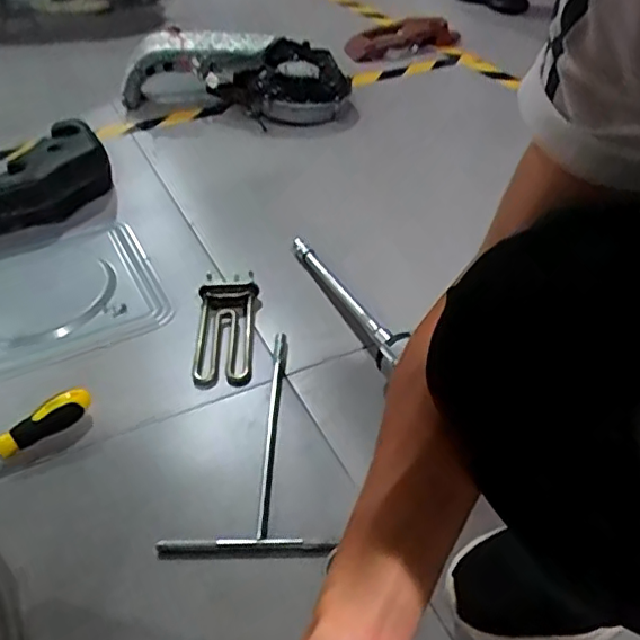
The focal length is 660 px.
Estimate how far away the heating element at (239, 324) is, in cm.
82.4
